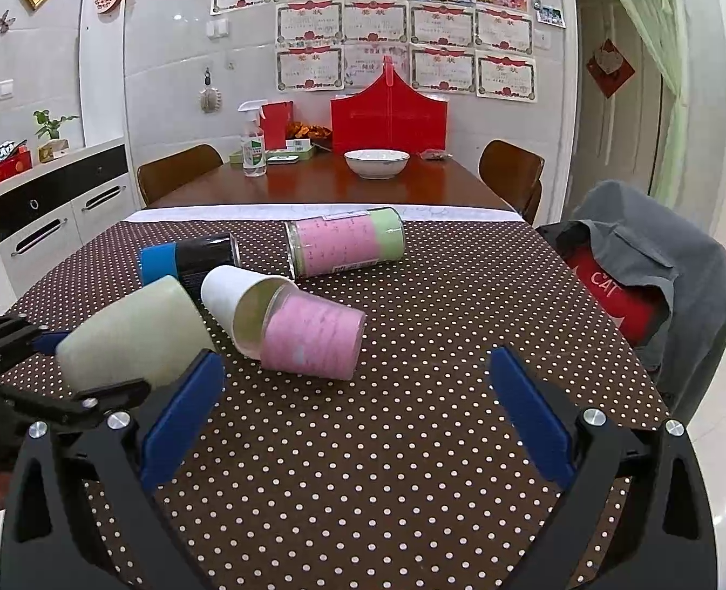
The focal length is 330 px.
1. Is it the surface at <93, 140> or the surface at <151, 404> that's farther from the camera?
the surface at <93, 140>
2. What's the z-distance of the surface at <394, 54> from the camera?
105.8 cm
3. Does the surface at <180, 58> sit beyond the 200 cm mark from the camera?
no
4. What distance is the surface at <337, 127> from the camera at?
108.0 cm
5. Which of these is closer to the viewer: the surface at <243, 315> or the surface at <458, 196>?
the surface at <243, 315>
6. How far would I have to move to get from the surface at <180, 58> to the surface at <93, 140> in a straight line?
70.2 cm
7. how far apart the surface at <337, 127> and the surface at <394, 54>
40.6 cm
